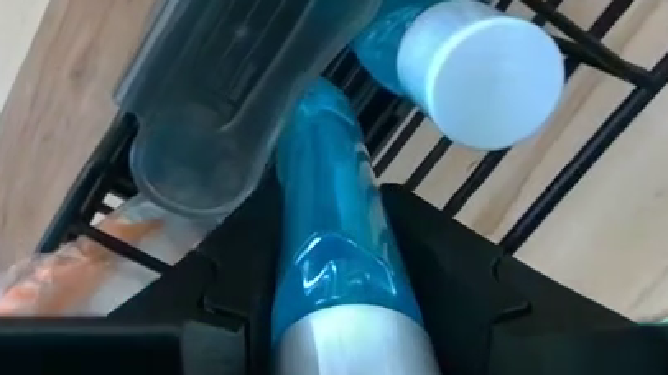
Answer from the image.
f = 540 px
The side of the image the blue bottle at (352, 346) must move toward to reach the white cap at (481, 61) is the right.
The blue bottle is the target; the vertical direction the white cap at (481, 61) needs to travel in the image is down.
